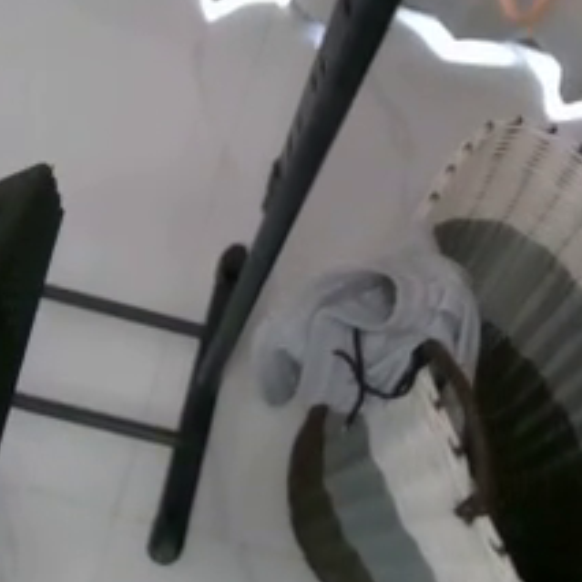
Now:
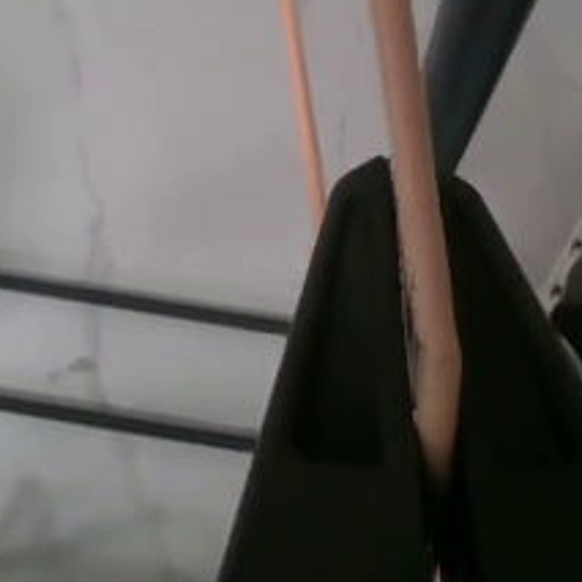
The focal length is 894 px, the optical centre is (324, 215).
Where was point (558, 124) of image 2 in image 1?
[411, 184]
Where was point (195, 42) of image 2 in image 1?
[95, 72]
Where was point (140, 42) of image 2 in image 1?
[43, 64]
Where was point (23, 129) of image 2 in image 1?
out of view
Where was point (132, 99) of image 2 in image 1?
[28, 110]
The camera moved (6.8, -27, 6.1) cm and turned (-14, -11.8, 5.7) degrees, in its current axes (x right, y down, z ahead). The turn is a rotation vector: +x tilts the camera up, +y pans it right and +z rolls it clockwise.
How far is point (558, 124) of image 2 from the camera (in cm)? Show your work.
Same point in image 1: (411, 184)
Lens distortion: small
Without the rotation = (411, 184) rotated by (14, 11.8, -5.7) degrees = (597, -67)
Disparity in y = -67 - 124 = -191 px
Pixels from centre = -67 - 215 = -282 px
Depth = (focal length * move down - pixels from centre * move ahead) / disparity = (894 * (-27) - (-282) * 6.1) / (-191) = (-24138 - (-1720.2)) / (-191) = -22417.8 / (-191) = 117.4 cm
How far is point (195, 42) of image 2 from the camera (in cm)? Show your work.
Same point in image 1: (95, 72)
Lens distortion: small
Without the rotation = (95, 72) rotated by (14, 11.8, -5.7) degrees = (251, -141)
Disparity in y = -141 - 42 = -183 px
Pixels from centre = -141 - 215 = -356 px
Depth = (focal length * move down - pixels from centre * move ahead) / disparity = (894 * (-27) - (-356) * 6.1) / (-183) = (-24138 - (-2171.6)) / (-183) = -21966.4 / (-183) = 120.0 cm
